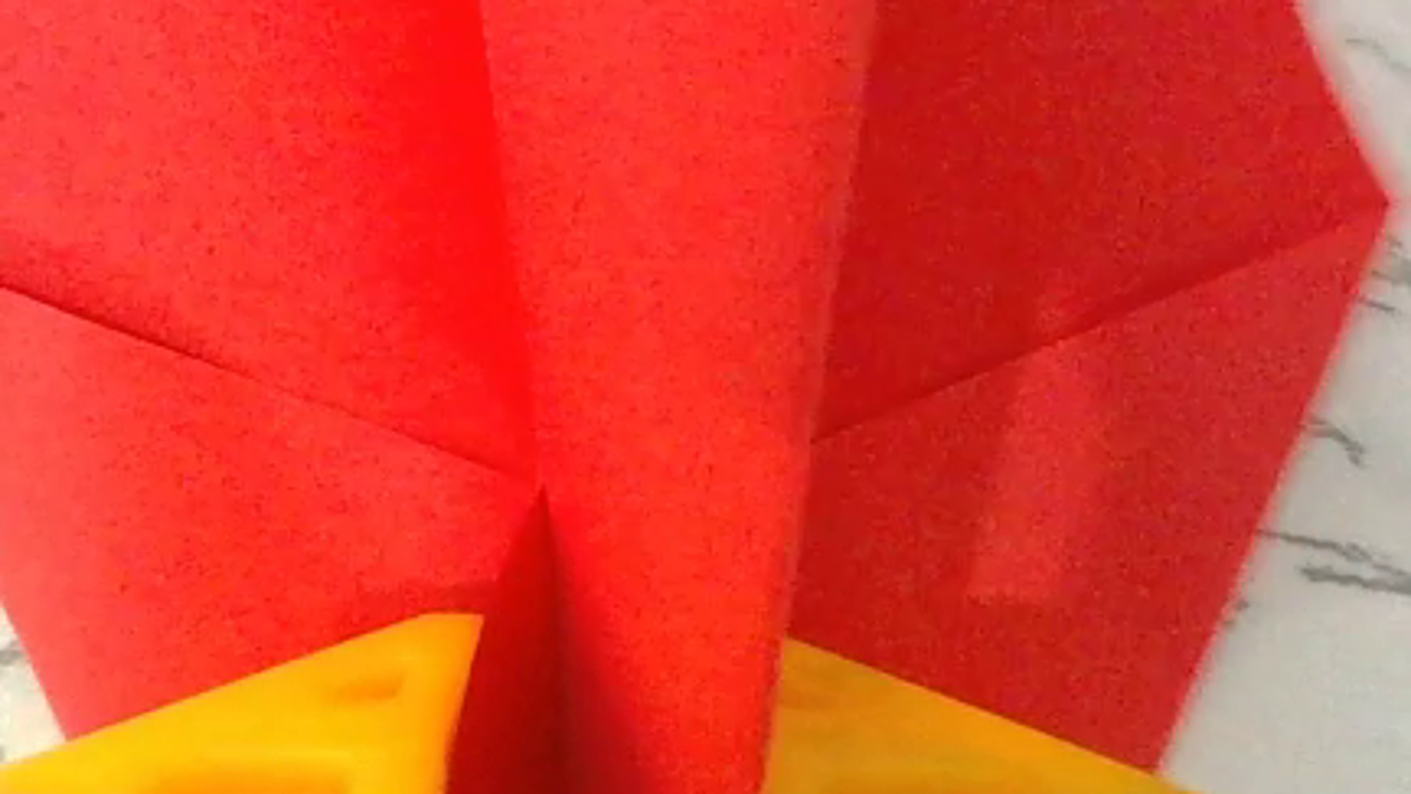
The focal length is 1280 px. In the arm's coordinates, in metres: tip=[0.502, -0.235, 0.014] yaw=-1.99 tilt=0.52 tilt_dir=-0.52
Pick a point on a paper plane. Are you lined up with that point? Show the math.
Paper plane: at (609, 99)
Spot straight below the gripper: (583, 687)
Offset right in the image ~ -0.001 m
Offset up in the image ~ 0.038 m
Image right, in the arm's axes = (cos(yaw), sin(yaw)) = (cos(-1.99), sin(-1.99)) = (-0.407, -0.913)
Image up, in the arm's axes = (-sin(yaw), cos(yaw)) = (0.913, -0.407)
Move = offset right * image right + offset up * image up = -0.001 * (-0.407, -0.913) + 0.038 * (0.913, -0.407) = (0.035, -0.015) m
New position = tip + move = (0.502, -0.235) + (0.035, -0.015) = (0.537, -0.250) m
Length of the move = sqrt(0.035**2 + (-0.015)**2) = 0.038 m
Lined up (within 0.02 m)? 0.038 >= 0.02, so no
